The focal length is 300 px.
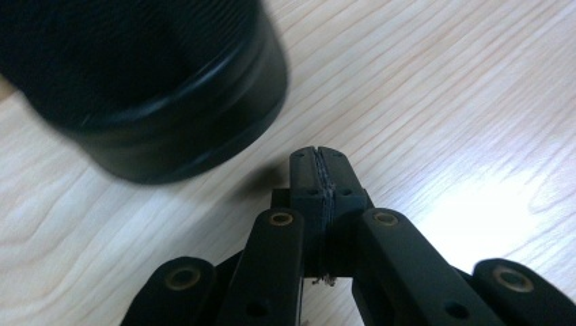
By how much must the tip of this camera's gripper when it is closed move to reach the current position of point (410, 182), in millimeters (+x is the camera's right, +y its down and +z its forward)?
(40, 2, 8)

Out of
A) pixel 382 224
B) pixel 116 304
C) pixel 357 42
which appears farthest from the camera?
pixel 357 42

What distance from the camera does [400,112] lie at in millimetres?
128

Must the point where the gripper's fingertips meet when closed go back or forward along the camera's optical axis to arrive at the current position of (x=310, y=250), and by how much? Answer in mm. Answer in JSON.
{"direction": "back", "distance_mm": 31}

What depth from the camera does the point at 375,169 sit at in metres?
0.123

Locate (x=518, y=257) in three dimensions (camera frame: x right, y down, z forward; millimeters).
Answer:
(90, 37, 113)

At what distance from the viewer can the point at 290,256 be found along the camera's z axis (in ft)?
0.200

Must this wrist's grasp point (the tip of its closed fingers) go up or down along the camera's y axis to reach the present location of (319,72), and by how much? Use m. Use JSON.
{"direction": "up", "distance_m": 0.047}

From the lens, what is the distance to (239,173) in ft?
0.408

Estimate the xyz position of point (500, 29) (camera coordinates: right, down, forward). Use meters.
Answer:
(0.099, -0.061, 0.134)

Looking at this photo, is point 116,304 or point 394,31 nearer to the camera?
point 116,304

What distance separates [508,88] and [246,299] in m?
0.142

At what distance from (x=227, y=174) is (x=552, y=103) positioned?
0.143m

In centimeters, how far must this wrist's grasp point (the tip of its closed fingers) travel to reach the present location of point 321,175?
2.5

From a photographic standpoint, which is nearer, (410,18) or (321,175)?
(321,175)

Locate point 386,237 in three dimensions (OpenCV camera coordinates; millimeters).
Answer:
(23, 17, 67)

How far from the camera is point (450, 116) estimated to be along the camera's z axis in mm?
126

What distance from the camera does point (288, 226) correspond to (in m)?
0.071

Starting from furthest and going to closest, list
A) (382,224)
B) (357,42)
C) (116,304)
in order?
(357,42)
(116,304)
(382,224)

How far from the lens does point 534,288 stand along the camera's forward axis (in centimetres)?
5.4

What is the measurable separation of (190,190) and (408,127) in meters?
0.096

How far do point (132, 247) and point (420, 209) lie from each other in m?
0.118

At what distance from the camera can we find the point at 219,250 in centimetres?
11.8

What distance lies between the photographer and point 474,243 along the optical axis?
11.5 centimetres

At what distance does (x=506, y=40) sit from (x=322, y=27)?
0.275 ft

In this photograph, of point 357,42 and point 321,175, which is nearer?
point 321,175
